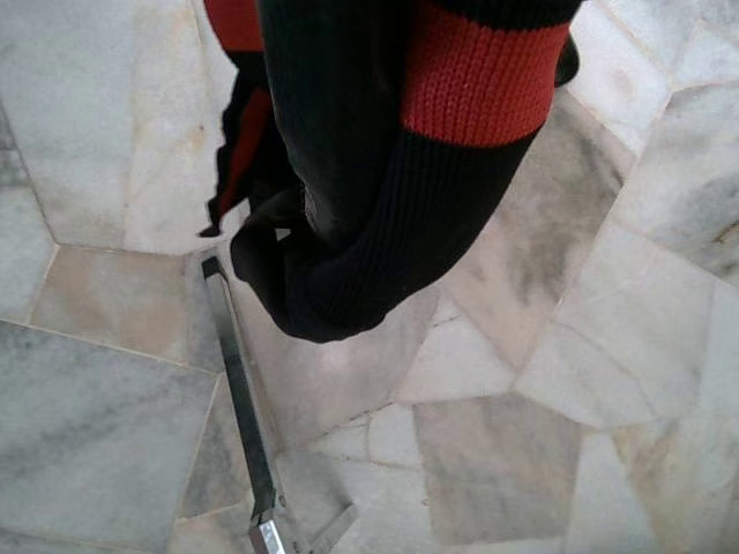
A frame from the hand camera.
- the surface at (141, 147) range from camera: 57.8 cm
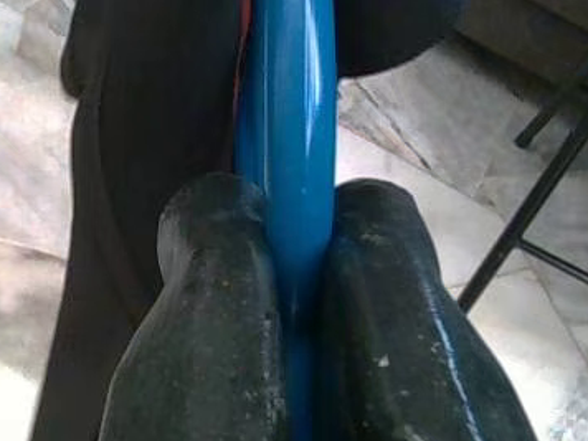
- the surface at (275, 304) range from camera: 7.1 cm
